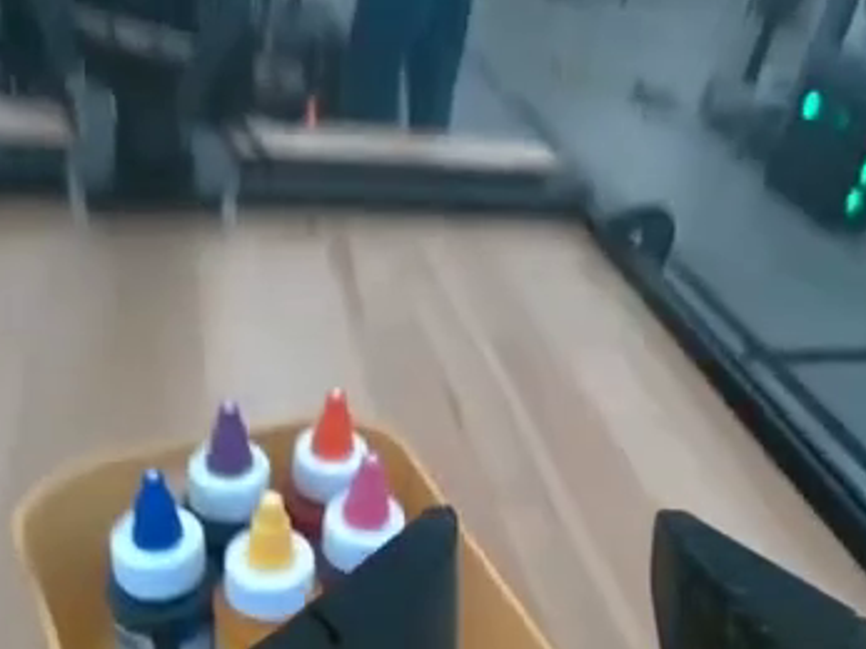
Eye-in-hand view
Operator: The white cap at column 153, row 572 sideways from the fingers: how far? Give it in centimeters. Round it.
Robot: Left 11 cm
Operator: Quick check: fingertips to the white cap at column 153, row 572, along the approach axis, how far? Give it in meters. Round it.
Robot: Around 0.11 m
